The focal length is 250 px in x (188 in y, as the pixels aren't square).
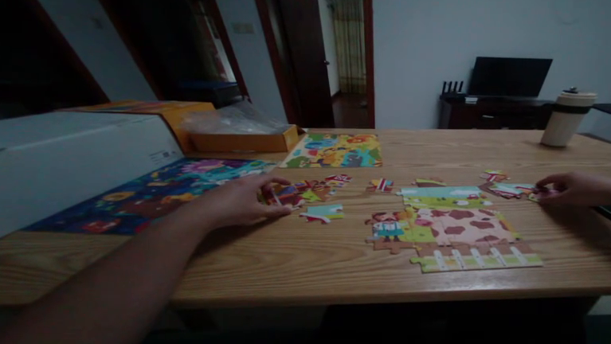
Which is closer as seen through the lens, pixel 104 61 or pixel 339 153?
pixel 339 153

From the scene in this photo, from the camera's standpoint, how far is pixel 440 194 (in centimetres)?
40.9

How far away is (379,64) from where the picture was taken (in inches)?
94.22

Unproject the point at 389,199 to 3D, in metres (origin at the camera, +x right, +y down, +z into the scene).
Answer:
(0.142, 0.063, 0.421)

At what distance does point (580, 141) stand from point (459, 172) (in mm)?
561

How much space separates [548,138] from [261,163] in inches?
32.21

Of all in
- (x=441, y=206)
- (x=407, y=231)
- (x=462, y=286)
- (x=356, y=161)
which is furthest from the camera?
(x=356, y=161)

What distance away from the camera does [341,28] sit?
5655mm

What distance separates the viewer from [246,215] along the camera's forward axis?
1.236 ft

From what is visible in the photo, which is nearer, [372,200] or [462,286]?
[462,286]

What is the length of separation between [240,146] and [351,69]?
6467mm

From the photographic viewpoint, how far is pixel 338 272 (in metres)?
0.285

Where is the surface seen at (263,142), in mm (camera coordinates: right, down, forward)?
(-94, -95, 721)

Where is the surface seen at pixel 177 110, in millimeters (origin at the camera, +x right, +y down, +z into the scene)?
(-285, -191, 768)

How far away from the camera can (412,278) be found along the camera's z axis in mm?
252

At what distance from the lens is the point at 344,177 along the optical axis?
52.6cm

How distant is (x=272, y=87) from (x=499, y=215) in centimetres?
278.8

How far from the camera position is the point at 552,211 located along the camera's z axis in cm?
30.6

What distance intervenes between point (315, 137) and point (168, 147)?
356mm

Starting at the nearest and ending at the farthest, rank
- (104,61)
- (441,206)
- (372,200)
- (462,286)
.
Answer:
(462,286)
(441,206)
(372,200)
(104,61)

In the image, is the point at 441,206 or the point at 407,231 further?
the point at 441,206

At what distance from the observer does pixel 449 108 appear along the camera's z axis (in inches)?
89.53

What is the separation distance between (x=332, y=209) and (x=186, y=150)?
47.0 cm
